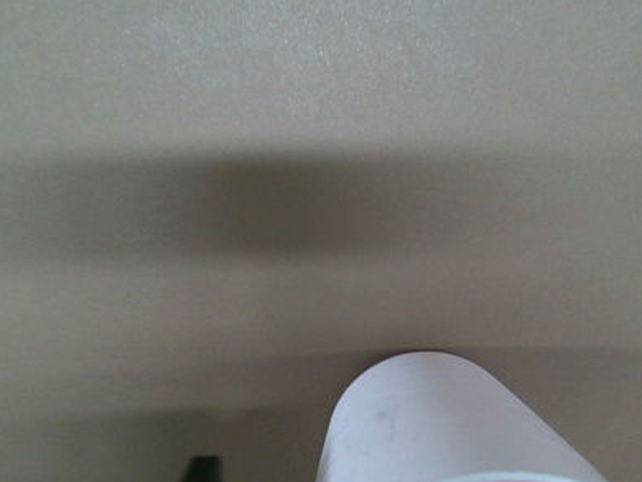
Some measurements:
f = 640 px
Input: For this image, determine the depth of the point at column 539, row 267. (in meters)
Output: Roughly 0.185m from the viewpoint.
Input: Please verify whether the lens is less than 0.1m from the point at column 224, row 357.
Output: Nope
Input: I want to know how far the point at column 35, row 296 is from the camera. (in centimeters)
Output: I'd estimate 18.3cm.
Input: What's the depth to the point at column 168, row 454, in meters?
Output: It's roughly 0.194m from the lens.
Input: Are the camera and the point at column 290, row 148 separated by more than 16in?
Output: Nope
